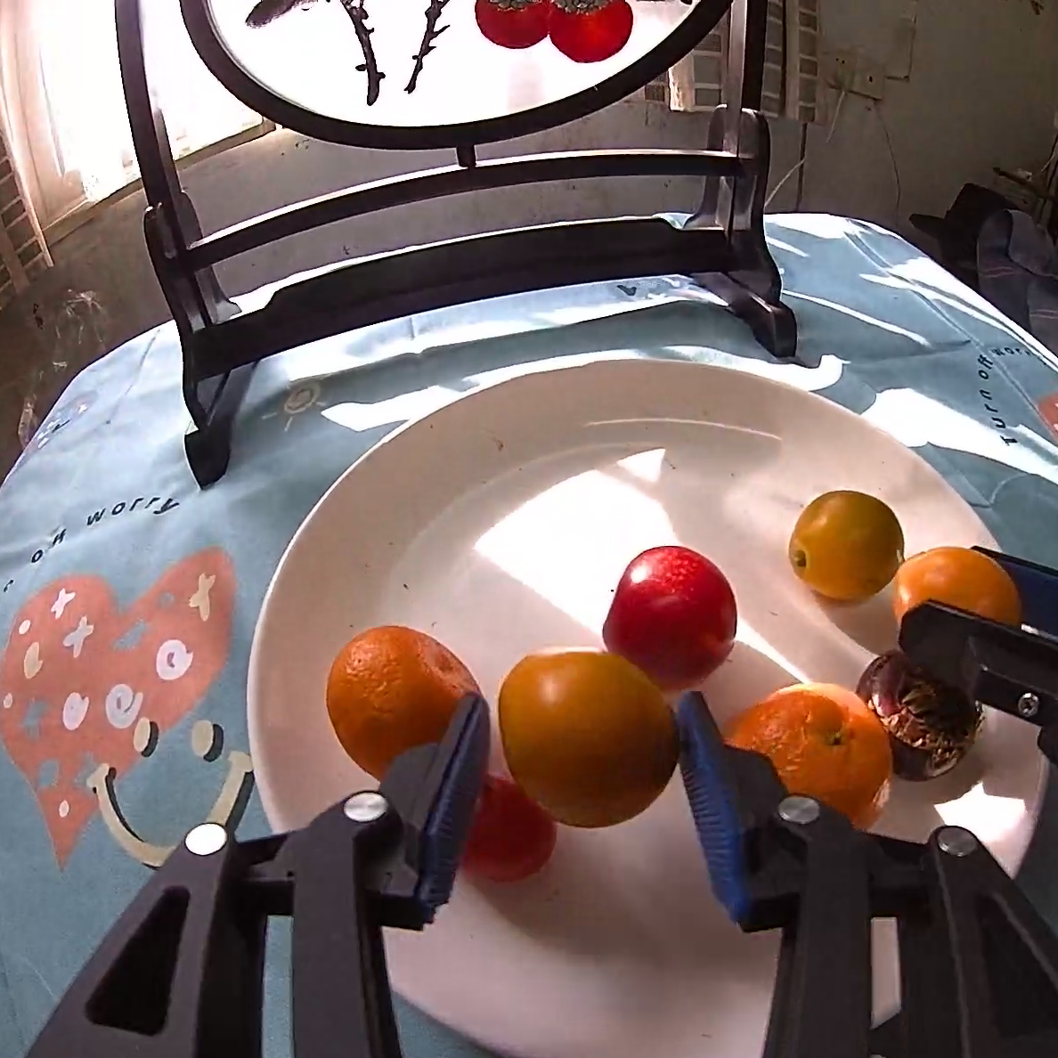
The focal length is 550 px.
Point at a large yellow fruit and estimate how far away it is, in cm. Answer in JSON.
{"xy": [587, 729], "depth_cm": 10.0}
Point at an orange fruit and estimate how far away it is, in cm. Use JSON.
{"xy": [394, 685], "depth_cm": 12.1}
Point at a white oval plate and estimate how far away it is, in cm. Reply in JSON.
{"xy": [492, 524], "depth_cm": 20.8}
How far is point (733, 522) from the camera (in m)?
0.207
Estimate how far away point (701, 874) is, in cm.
12.9
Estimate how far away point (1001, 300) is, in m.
0.674
